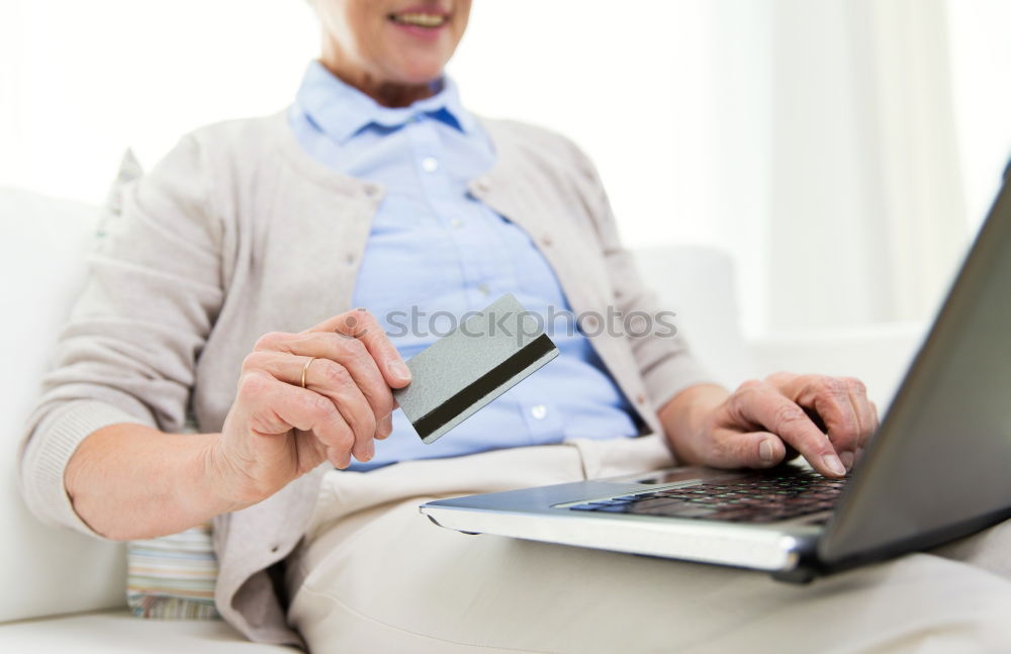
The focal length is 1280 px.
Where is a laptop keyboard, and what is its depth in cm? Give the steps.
Location: (731, 498)
Edges: (569, 508), (840, 492)
Span in the image = sqrt((840 - 569)^2 + (508 - 492)^2) = 271 px
Actual span: about 15.2 cm
Distance from the camera = focal length * actual span / span in the image = 1280 * 15.2 / 271 = 71.8 cm
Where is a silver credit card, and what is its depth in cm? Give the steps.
Location: (472, 367)
Edges: (407, 417), (537, 318)
Span in the image = sqrt((537 - 407)^2 + (417 - 318)^2) = 163 px
Actual span: about 9.4 cm
Distance from the camera = focal length * actual span / span in the image = 1280 * 9.4 / 163 = 73.8 cm
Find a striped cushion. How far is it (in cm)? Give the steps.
Location: (173, 575)
Edges: (126, 599), (213, 554)
Span in the image = sqrt((213 - 126)^2 + (599 - 554)^2) = 98 px
Actual span: about 7.2 cm
Distance from the camera = focal length * actual span / span in the image = 1280 * 7.2 / 98 = 94.0 cm
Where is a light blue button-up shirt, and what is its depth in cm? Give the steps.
Location: (450, 262)
Edges: (316, 62), (556, 441)
Span in the image = sqrt((556 - 316)^2 + (441 - 62)^2) = 449 px
Actual span: about 36.0 cm
Distance from the camera = focal length * actual span / span in the image = 1280 * 36.0 / 449 = 102.6 cm
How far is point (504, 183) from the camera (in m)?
1.097
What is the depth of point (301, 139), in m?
1.066
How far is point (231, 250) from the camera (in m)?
0.987
